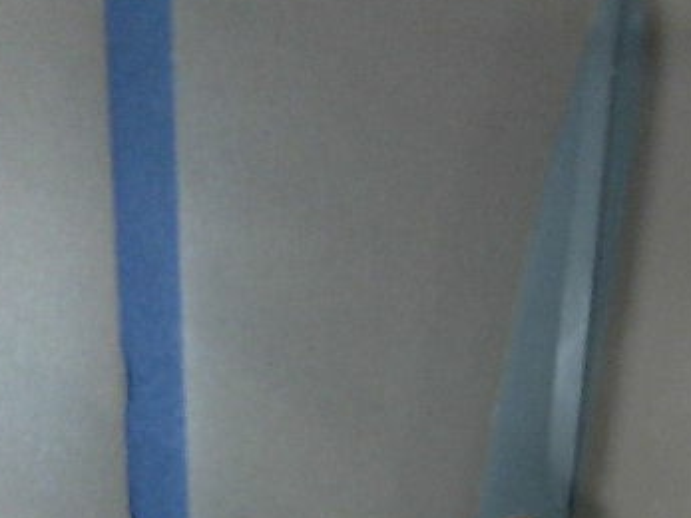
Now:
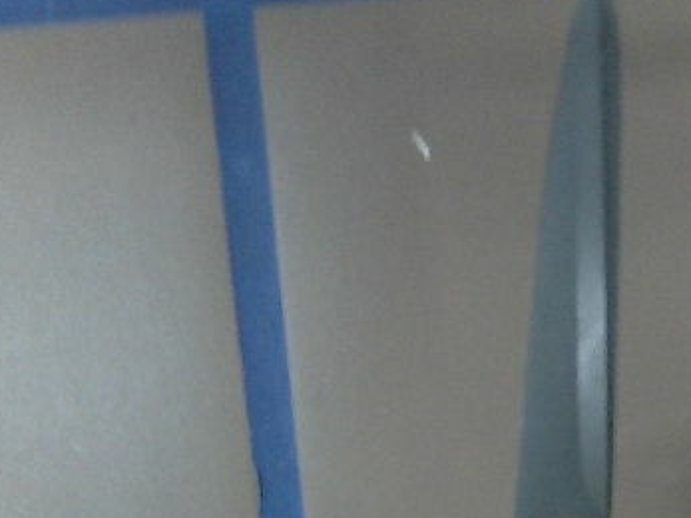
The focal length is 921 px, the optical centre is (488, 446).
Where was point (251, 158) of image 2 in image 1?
out of view
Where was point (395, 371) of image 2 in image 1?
[337, 228]
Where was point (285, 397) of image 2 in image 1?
[184, 254]
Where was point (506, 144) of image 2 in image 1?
out of view
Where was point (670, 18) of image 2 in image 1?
out of view
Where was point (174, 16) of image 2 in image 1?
out of view
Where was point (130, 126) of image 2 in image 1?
out of view
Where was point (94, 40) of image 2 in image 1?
out of view
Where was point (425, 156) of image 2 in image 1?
out of view
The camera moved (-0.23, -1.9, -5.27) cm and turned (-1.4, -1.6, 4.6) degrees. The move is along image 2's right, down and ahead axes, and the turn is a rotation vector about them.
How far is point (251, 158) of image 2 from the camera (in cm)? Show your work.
Match in image 1: out of view, so can't triangulate
Depth by eye ≈ 18.7 cm
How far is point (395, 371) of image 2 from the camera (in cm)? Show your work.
Match in image 1: (337, 228)
Lens distortion: small
With the camera's turn undone = (337, 228) rotated by (1.4, 1.6, -4.6) degrees = (345, 217)
Parallax in y = 217 - 371 = -154 px
Pixels from centre = 217 - 446 = -229 px
Depth = (focal length × move down - pixels from centre × move ahead) / parallax = (921 × (-1.9) - (-229) × (-5.27)) / (-154) = (-1749.9 - 1206.83) / (-154) = -2956.73 / (-154) = 19.2 cm
